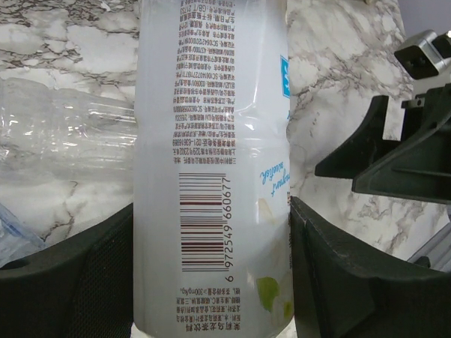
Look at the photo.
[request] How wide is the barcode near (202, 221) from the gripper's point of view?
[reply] The true width of the barcode near (202, 221) is 1.5 cm.
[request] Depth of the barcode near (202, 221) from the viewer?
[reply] Looking through the camera, the barcode near (202, 221) is about 10.1 cm away.
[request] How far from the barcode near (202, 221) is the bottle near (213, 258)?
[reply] Measured in 3D, the distance from the bottle near (213, 258) to the barcode near (202, 221) is 1.2 cm.
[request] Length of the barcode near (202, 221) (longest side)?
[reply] Along its longest axis, the barcode near (202, 221) measures 3.0 cm.
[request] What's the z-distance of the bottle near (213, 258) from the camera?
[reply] Along the camera's viewing axis, the bottle near (213, 258) is 10.1 cm out.
